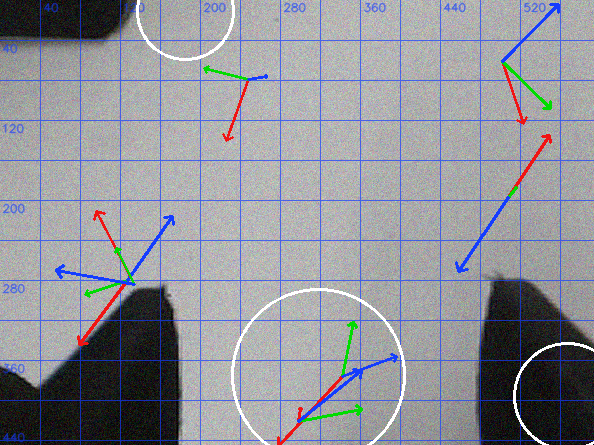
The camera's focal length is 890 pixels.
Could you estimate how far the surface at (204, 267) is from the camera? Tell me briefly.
32.8 cm.
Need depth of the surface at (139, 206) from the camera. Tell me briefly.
Depth: 33.7 cm.
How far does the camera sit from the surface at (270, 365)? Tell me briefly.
31.5 cm from the camera.
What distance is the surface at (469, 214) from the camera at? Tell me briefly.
About 32.6 cm.
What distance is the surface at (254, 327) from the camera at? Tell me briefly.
The camera is 31.9 cm from the surface at (254, 327).
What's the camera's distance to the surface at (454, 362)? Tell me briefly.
The camera is 31.0 cm from the surface at (454, 362).
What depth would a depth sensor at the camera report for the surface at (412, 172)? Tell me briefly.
It's about 33.3 cm away.
